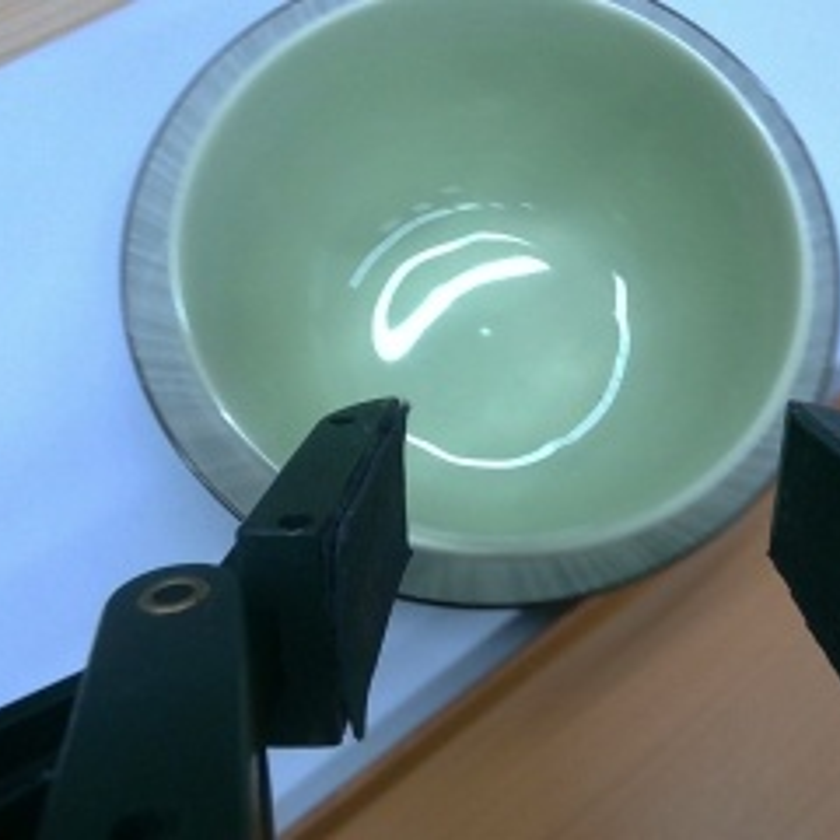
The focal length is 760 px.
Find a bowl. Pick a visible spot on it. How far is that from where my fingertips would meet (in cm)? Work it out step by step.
Where the fingertips would meet: pixel (583, 471), depth ≈ 11.4 cm
Bowl: pixel (491, 295), depth ≈ 21.5 cm
Forward = object depth - fingertip depth = 21.5 - 11.4 = 10.1 cm
Right of the fingertips ≈ -1.7 cm
Down from the fingertips ≈ -4.3 cm
Straight-line distance = √(forward² + right² + down²) = √(10.1² + (-1.7)² + (-4.3)²) = 11.1 cm
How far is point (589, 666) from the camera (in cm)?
19.1
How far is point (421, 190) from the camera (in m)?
0.218
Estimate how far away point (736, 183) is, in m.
0.200
